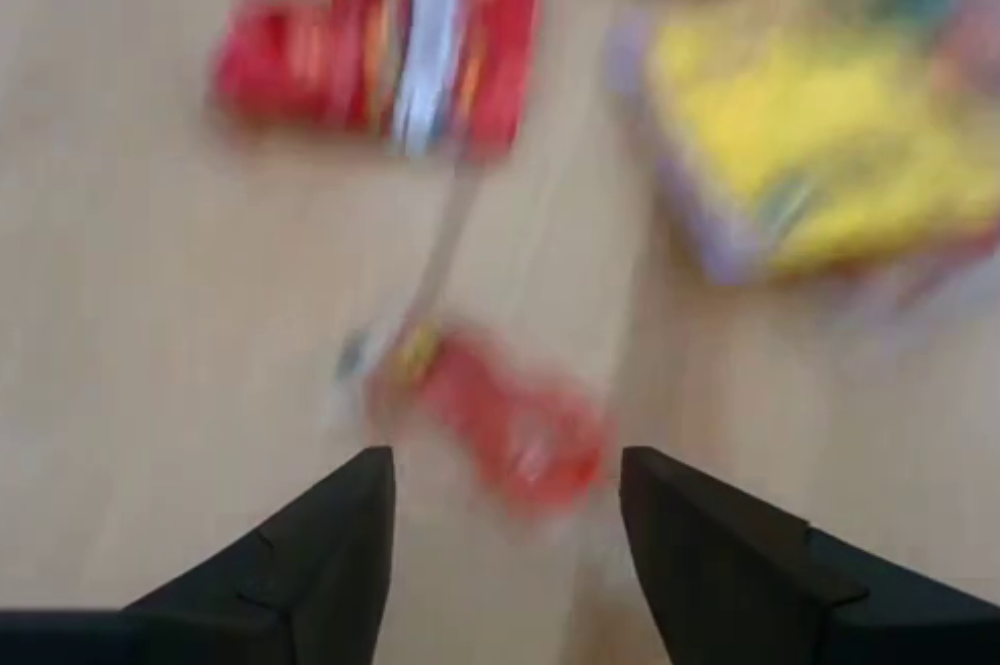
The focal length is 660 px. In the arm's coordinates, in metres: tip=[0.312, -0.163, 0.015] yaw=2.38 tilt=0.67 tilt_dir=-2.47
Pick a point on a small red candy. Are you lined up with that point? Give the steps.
Small red candy: pixel (502, 416)
Going straight down, the gripper lands at: (481, 501)
Offset right in the picture: about 0.005 m
Offset up in the picture: about 0.018 m
Picture right, in the arm's axes = (cos(yaw), sin(yaw)) = (cos(2.38), sin(2.38)) = (-0.724, 0.690)
Picture up, in the arm's axes = (-sin(yaw), cos(yaw)) = (-0.690, -0.724)
Move = offset right * picture right + offset up * picture up = 0.005 * (-0.724, 0.690) + 0.018 * (-0.690, -0.724) = (-0.016, -0.010) m
New position = tip + move = (0.312, -0.163) + (-0.016, -0.010) = (0.296, -0.173) m
Distance to move = sqrt((-0.016)^2 + (-0.010)^2) = 0.019 m
Lined up (within 0.02 m)? 0.019 < 0.02, so yes
